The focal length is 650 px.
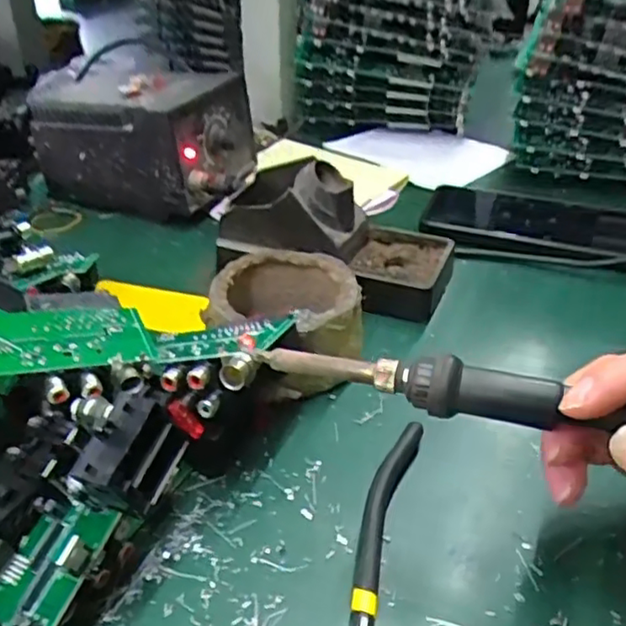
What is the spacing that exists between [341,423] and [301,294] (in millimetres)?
102

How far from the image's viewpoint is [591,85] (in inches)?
19.99

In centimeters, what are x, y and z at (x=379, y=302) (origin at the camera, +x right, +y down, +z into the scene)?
(4.1, -0.7, 40.9)

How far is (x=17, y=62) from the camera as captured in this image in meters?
0.773

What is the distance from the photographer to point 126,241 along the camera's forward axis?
1.694 feet

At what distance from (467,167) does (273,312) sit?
0.341 metres

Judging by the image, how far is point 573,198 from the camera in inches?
21.38

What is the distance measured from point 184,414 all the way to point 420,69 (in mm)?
496

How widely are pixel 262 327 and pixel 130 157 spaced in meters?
0.258

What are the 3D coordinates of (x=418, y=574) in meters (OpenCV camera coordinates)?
(0.043, 0.106, 0.264)

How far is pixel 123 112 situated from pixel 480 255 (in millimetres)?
285

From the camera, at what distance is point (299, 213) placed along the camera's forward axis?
412mm

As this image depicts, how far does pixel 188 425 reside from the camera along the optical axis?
0.816 feet

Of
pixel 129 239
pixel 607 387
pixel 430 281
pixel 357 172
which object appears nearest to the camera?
pixel 607 387

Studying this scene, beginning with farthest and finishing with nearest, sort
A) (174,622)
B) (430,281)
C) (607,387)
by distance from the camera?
(430,281) → (174,622) → (607,387)

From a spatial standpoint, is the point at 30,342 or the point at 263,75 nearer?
the point at 30,342

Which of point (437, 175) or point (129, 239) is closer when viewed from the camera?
point (129, 239)

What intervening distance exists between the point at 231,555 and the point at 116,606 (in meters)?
0.048

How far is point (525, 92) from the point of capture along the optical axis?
0.536 metres

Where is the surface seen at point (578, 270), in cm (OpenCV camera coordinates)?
(18.2, -2.9, 44.6)

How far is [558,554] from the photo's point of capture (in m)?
0.272

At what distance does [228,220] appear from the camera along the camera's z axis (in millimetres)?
443

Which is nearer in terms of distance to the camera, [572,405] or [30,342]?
[572,405]
